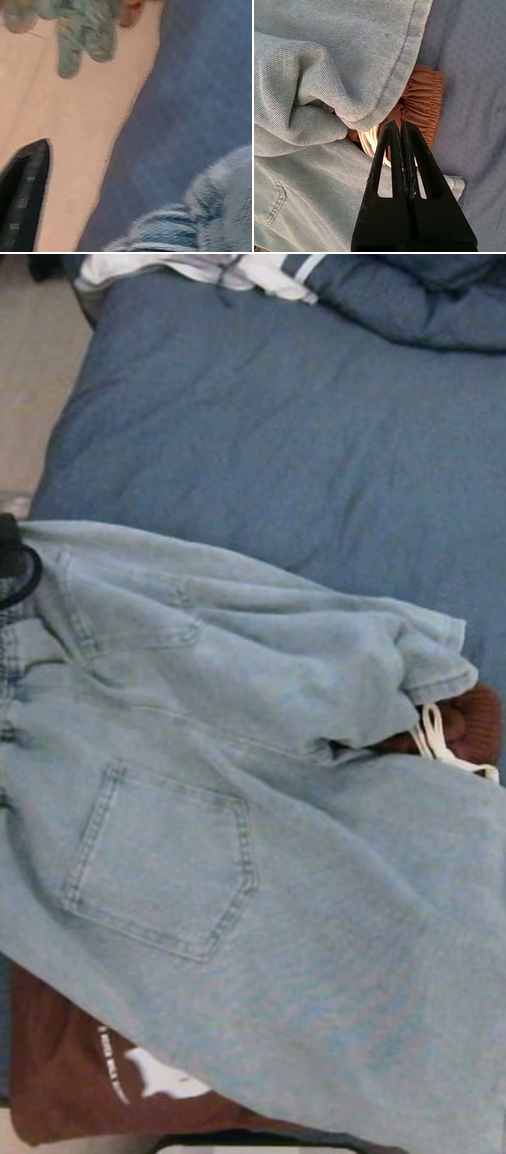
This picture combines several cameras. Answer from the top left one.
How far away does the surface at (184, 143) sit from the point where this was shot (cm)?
The depth is 22 cm.
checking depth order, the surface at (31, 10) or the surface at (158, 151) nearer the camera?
That's the surface at (158, 151).
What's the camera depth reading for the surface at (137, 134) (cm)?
Around 25 cm.
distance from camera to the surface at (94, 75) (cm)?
About 97 cm.
